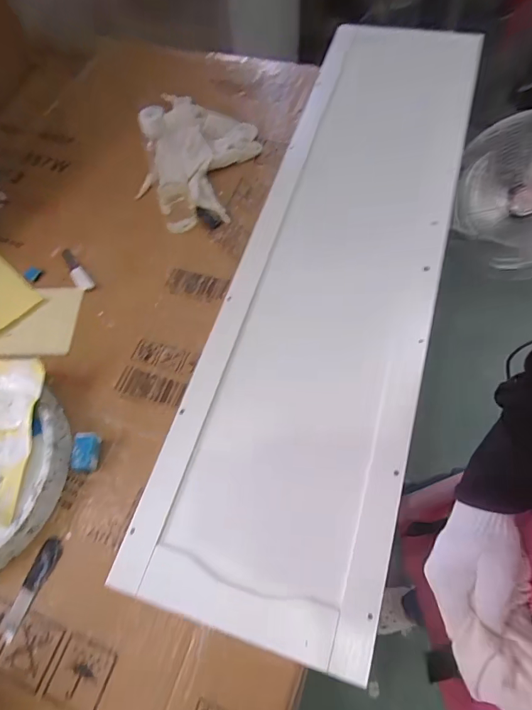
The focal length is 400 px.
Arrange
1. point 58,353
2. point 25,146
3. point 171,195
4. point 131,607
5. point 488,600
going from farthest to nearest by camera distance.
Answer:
point 25,146 → point 171,195 → point 58,353 → point 131,607 → point 488,600

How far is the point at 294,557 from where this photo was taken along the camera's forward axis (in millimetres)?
452

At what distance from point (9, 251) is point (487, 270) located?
1.348 m

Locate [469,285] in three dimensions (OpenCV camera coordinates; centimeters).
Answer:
(66.5, -21.5, 138.7)

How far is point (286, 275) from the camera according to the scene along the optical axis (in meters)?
0.691

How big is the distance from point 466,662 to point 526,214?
4.374ft

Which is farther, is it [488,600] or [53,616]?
[53,616]

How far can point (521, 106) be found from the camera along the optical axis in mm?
1519

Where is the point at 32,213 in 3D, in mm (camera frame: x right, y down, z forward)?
(-428, -251, 744)

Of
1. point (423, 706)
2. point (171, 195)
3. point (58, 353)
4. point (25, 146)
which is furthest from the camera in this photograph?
point (423, 706)

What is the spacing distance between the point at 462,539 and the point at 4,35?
47.46 inches

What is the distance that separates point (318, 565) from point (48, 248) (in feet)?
2.204

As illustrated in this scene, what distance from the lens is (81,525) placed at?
47.0 centimetres

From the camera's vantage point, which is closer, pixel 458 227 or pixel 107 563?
pixel 107 563

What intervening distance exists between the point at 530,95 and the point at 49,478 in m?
1.817

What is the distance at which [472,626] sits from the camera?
0.324m

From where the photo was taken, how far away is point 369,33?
951 millimetres

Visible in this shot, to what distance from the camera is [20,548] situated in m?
0.443

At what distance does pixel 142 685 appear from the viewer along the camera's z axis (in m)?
0.391

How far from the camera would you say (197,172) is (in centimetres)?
75.8

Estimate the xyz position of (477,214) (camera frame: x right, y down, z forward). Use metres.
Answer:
(0.645, -0.419, 1.318)

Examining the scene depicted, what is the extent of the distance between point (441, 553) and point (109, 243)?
0.668 m

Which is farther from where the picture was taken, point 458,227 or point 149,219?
point 458,227
